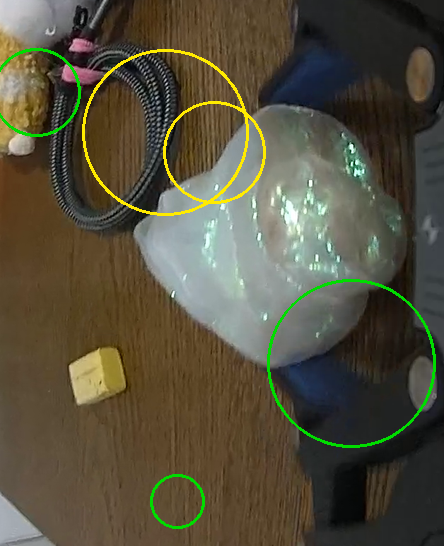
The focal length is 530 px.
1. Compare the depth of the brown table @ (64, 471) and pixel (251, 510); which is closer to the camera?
pixel (251, 510)
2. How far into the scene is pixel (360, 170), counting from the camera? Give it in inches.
roughly 4.6 in
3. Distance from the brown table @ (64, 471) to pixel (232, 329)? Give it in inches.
roughly 8.8 in
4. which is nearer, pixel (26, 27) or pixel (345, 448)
pixel (345, 448)
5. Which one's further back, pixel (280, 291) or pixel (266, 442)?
pixel (266, 442)
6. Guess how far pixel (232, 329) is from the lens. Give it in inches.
roughly 4.7 in
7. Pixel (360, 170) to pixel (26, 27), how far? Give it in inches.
roughly 8.6 in
